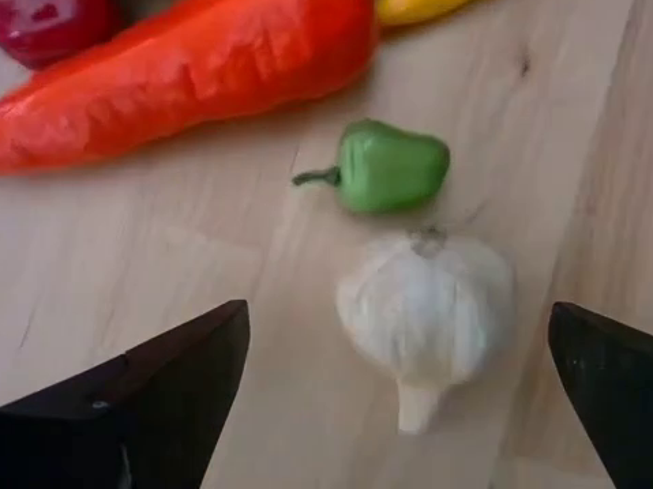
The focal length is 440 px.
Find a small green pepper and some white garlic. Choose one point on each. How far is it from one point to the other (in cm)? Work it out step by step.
Small green pepper: at (389, 165), depth ≈ 12.1 cm
White garlic: at (424, 305), depth ≈ 10.7 cm
Gap in the image plane ≈ 3.7 cm
Depth gap = 12.1 - 10.7 = 1.4 cm
Distance = √(gap in the image plane² + depth gap²) = √(3.7² + 1.4²) = 4.0 cm
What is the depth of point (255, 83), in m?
0.12
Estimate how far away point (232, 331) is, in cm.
9.9
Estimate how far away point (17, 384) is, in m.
0.14
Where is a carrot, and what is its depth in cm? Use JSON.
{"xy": [179, 74], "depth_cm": 11.4}
